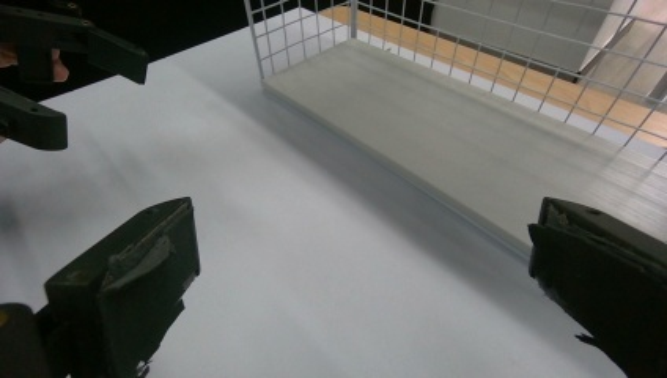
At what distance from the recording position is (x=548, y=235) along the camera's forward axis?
81 mm

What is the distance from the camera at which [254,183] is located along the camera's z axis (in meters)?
0.308

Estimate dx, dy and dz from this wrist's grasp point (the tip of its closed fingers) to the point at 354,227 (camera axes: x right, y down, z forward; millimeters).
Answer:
(9, 21, 158)

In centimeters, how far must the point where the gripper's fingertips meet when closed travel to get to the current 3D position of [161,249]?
6.1

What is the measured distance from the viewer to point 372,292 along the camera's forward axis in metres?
0.233

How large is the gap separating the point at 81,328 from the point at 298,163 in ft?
0.892

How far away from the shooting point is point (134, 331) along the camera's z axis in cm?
6.3

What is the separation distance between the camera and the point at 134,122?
378 millimetres

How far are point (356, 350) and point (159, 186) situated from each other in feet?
0.734

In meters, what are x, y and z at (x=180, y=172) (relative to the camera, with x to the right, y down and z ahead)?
(-0.143, -0.016, 0.321)

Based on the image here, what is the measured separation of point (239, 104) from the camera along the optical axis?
394mm

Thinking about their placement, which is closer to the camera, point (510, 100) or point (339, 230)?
point (339, 230)

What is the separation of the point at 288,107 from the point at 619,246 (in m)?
0.349

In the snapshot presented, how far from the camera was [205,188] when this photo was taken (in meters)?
0.307

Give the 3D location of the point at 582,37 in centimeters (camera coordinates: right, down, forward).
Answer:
(104.1, -63.4, 140.6)

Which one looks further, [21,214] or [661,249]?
[21,214]

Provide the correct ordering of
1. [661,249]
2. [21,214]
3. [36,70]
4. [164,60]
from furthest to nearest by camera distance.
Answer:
[164,60]
[21,214]
[36,70]
[661,249]

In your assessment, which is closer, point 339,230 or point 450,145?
point 339,230

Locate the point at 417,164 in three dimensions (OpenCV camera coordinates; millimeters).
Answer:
(73, -22, 291)

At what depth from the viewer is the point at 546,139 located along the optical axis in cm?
30.4

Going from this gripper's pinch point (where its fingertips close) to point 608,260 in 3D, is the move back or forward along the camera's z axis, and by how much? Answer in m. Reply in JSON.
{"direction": "back", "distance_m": 0.045}

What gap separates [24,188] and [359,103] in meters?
0.329

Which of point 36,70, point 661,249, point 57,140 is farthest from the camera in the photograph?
point 36,70

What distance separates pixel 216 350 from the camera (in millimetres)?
213

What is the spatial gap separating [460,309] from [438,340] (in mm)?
27

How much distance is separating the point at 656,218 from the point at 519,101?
0.171 m

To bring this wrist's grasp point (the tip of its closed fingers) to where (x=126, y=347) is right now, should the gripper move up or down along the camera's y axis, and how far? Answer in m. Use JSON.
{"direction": "down", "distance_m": 0.020}
